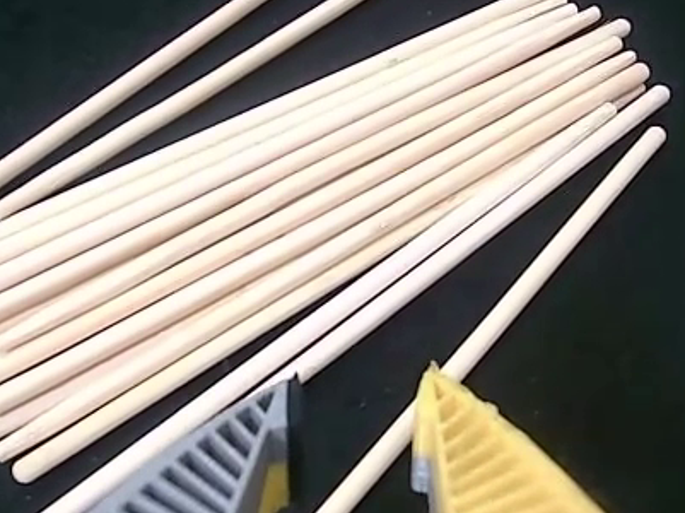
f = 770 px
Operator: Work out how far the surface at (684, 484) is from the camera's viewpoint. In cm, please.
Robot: It's 17.6 centimeters away.
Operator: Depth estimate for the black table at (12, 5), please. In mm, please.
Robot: Roughly 228 millimeters from the viewpoint.
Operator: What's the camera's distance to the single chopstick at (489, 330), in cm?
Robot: Its depth is about 18.7 centimeters.
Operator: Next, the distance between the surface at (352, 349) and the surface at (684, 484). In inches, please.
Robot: Close to 3.2 inches.
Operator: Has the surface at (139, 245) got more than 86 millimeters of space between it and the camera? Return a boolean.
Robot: True
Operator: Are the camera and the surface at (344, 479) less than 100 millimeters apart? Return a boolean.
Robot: False
